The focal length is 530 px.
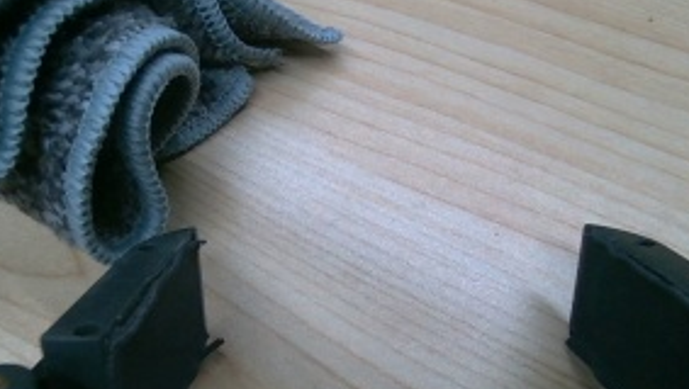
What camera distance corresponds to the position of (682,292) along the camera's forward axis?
67 mm

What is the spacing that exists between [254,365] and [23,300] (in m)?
0.053

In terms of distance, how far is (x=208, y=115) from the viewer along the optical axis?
13.2 centimetres

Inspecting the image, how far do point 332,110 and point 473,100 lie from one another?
0.037 meters

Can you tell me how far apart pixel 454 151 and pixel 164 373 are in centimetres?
8.5

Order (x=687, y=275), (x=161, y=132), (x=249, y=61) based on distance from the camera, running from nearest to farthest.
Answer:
(x=687, y=275) → (x=161, y=132) → (x=249, y=61)

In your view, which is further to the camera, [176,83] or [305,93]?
[305,93]

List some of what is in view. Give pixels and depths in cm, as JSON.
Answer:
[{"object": "cloth", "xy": [35, 64], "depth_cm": 9.2}]

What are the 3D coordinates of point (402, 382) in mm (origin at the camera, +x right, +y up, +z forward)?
(11, -37, 101)

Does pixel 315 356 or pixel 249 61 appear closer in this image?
pixel 315 356

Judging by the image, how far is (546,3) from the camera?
0.517 ft

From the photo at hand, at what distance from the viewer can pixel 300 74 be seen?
14.4cm

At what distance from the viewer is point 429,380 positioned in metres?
0.102

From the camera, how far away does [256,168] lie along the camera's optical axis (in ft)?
0.417

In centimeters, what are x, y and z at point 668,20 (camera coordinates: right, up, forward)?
(9.3, 5.0, 15.4)

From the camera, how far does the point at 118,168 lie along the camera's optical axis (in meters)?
0.102

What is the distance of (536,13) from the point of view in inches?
6.11
